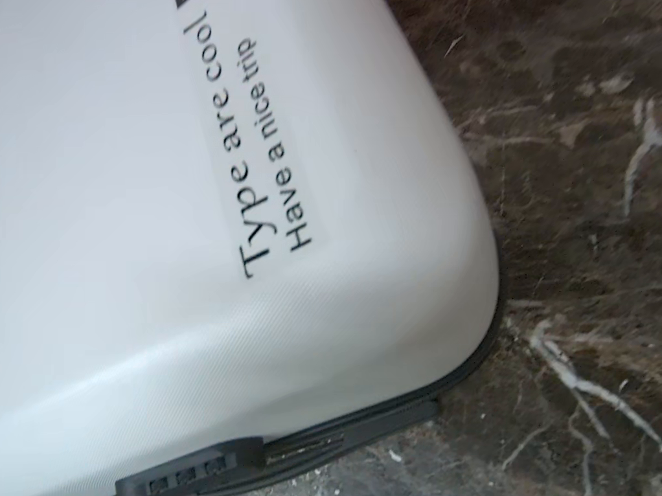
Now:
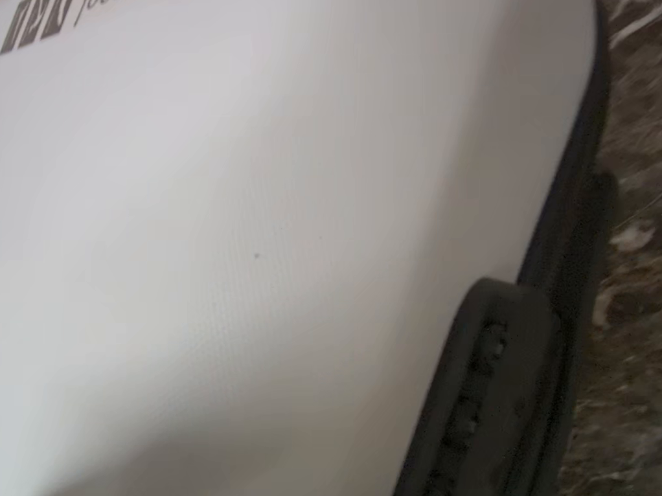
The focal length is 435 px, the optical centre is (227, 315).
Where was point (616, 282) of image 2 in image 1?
[591, 116]
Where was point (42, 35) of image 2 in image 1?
out of view
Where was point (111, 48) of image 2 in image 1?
out of view
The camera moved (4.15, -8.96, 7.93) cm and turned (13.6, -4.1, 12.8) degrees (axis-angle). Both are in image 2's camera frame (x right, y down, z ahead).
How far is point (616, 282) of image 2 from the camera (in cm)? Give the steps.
Match in image 1: (591, 116)
Lens distortion: small, but non-square pixels can throw off triangulation
Depth by eye ≈ 21.2 cm
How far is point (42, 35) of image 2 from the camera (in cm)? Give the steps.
Match in image 1: out of view, so can't triangulate
Depth by eye ≈ 18.7 cm
